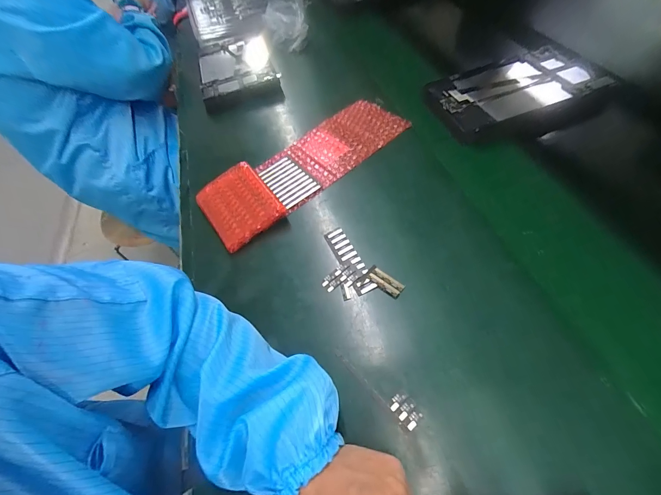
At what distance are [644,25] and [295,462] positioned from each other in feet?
5.044

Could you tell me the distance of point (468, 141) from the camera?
465 millimetres

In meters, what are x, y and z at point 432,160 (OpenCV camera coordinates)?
(0.145, -0.124, 0.454)

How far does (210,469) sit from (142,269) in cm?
18.3

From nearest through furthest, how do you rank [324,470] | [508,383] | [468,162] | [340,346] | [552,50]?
[324,470] → [508,383] → [340,346] → [468,162] → [552,50]

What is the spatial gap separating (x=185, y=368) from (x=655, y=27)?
1575 mm

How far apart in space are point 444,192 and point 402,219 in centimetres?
6.9

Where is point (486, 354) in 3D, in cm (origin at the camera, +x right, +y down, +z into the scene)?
(14.4, 9.9, 29.6)

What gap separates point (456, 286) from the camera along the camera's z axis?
0.342 metres

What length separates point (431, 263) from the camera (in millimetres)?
369

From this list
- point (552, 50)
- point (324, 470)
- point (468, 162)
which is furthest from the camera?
point (552, 50)

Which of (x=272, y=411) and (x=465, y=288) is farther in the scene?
(x=465, y=288)

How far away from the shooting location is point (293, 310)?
36.0 cm

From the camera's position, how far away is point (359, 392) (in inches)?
11.95

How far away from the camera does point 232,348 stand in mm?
287

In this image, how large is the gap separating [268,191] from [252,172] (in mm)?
44

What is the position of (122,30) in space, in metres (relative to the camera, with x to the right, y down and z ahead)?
(-0.394, -0.411, 0.605)

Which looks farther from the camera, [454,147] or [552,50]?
[552,50]

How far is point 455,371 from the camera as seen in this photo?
298 mm

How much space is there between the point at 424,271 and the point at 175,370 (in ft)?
0.890

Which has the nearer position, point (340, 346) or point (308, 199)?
point (340, 346)

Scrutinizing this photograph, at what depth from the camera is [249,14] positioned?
79.3 centimetres

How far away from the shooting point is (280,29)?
74.7 cm
